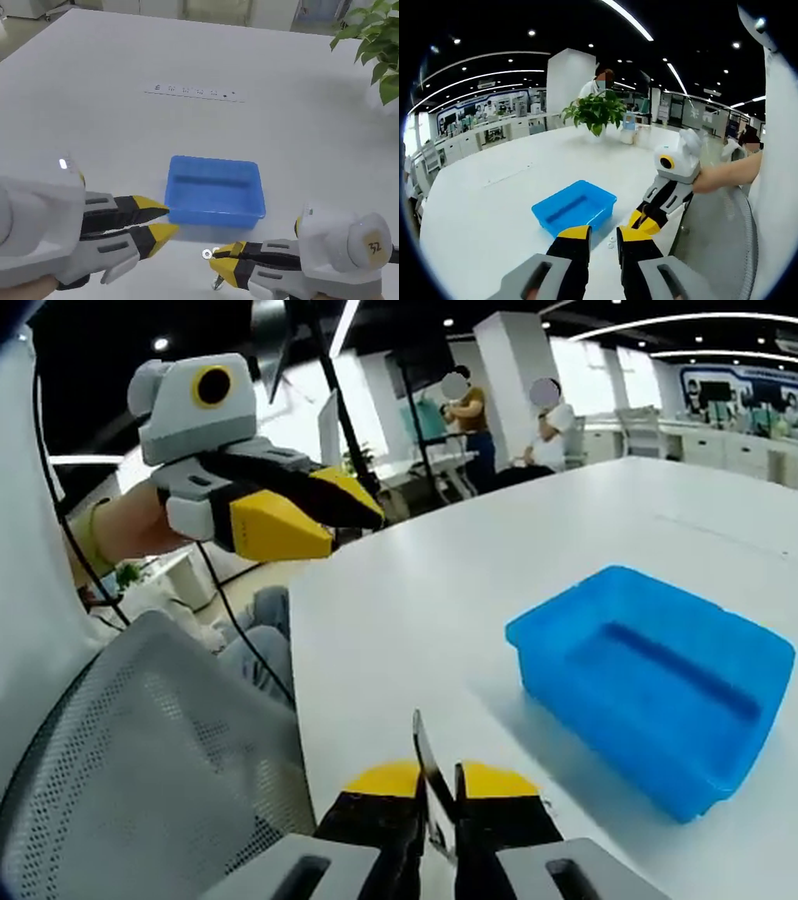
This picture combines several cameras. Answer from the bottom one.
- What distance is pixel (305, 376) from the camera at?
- around 3.4 metres
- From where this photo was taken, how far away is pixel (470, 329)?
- around 3.4 metres
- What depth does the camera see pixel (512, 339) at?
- around 2.7 metres
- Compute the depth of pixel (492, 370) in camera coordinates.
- around 3.2 metres
